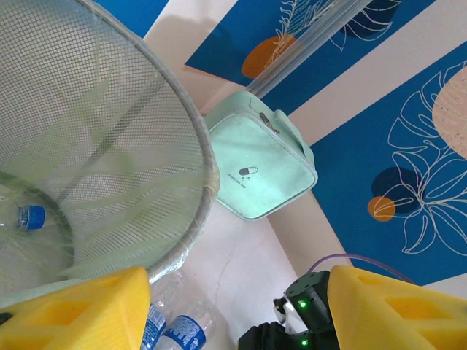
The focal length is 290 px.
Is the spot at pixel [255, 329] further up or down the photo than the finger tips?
down
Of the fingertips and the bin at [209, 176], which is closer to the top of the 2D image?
the bin at [209, 176]
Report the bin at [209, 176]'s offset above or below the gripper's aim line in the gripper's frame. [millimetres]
down by 32 millimeters
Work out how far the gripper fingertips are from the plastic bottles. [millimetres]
359 millimeters
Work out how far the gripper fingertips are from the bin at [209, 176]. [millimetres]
149 millimeters
